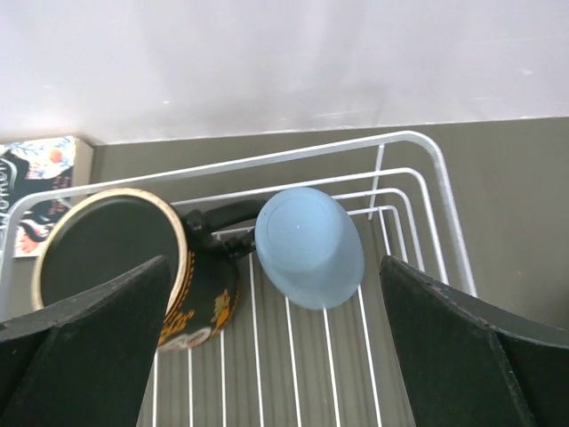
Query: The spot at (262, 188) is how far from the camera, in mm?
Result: Looks like 352 millimeters.
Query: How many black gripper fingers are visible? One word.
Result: Two
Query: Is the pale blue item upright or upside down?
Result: Upside down
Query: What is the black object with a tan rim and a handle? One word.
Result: Mug
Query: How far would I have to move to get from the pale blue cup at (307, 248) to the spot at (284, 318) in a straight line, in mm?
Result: Looks like 129 millimeters.
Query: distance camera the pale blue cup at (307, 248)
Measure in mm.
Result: 197 millimeters or so.
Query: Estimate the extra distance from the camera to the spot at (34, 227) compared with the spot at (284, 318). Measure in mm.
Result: Roughly 49 millimeters farther from the camera.
